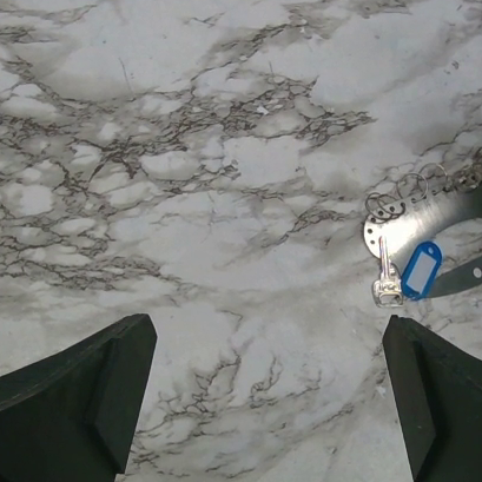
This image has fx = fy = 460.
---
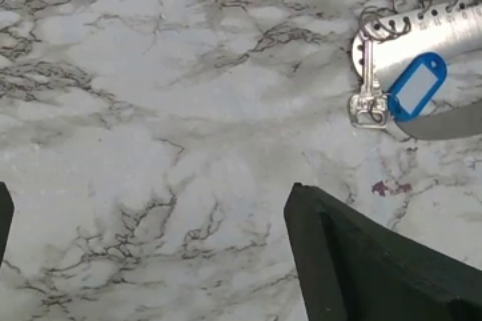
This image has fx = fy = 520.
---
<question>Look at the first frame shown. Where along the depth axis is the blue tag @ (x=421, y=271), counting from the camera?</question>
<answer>13.5 in</answer>
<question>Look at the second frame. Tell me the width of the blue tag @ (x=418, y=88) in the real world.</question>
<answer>0.9 in</answer>
